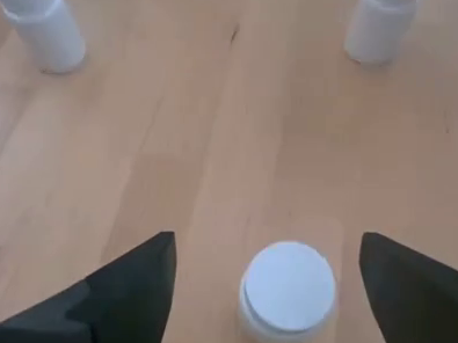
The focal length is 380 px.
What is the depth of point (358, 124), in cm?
26.5
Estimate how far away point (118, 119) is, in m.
0.27
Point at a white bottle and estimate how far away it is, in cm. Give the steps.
Location: (34, 4)
Endpoints: (19, 34), (68, 8)
Span in the image = sqrt((68 - 19)^2 + (34 - 8)^2) = 55 px
Physical span ≈ 3.8 cm
Depth = focal length * physical span / span in the image = 380 * 3.8 / 55 = 26.3 cm
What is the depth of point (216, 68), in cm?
28.9
